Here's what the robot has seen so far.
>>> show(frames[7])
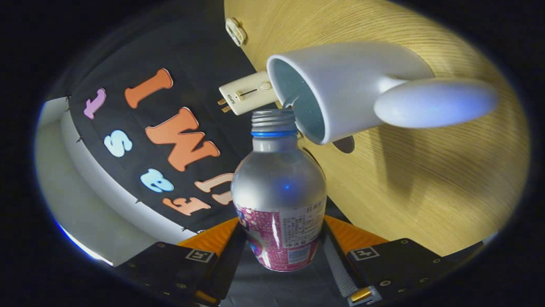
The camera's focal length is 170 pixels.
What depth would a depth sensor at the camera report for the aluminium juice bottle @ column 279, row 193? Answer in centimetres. 9.3
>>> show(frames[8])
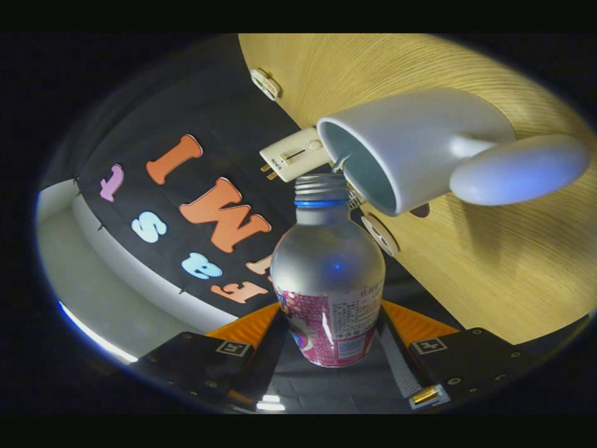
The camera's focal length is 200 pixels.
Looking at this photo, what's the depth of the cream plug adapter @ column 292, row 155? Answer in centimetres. 47.0
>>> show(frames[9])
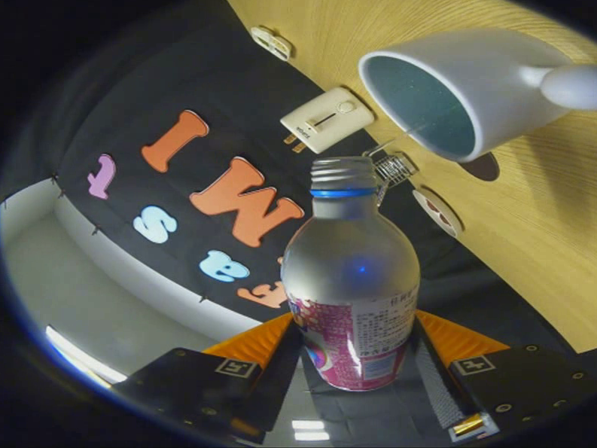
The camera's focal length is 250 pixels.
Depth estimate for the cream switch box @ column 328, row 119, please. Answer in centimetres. 44.5
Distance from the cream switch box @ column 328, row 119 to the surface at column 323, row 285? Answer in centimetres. 44.1
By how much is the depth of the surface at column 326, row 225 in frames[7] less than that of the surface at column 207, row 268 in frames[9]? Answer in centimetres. 104.5
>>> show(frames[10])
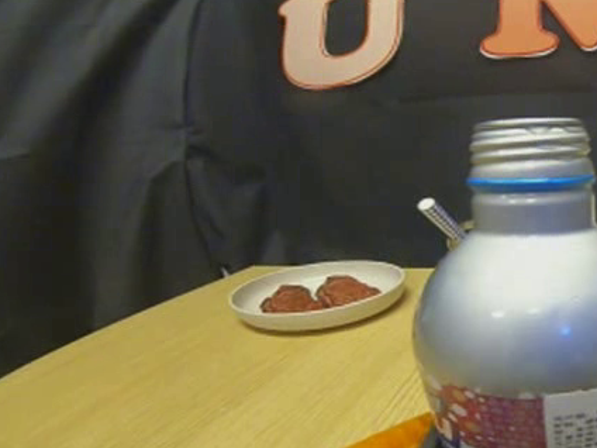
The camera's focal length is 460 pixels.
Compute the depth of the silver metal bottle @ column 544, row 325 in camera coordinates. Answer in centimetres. 8.1
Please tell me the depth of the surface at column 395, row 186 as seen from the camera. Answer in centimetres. 89.8
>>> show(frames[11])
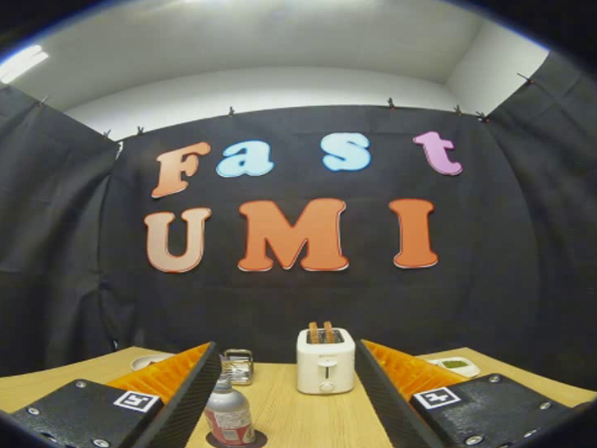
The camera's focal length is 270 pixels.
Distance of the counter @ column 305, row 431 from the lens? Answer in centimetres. 34.4
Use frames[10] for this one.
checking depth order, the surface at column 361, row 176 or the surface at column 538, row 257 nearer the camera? surface at column 538, row 257
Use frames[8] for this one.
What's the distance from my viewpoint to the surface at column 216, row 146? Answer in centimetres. 73.6
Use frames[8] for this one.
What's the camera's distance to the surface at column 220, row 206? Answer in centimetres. 89.5
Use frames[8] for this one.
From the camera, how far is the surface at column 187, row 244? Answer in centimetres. 96.9
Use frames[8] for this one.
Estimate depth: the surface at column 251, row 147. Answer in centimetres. 77.2
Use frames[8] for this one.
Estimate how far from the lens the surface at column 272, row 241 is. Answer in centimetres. 107.9
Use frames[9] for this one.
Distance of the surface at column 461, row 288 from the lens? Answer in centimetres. 109.3
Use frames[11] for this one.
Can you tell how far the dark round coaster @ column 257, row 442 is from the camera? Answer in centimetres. 30.0
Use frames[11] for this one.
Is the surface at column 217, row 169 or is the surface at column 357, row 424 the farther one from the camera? surface at column 217, row 169
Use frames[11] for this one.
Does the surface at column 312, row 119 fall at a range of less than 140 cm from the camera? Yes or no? Yes.
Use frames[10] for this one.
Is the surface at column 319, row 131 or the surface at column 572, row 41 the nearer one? surface at column 572, row 41
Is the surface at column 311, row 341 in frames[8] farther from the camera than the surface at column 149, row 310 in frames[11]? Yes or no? No.
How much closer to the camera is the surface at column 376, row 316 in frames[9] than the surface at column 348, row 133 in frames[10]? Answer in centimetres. 86.1
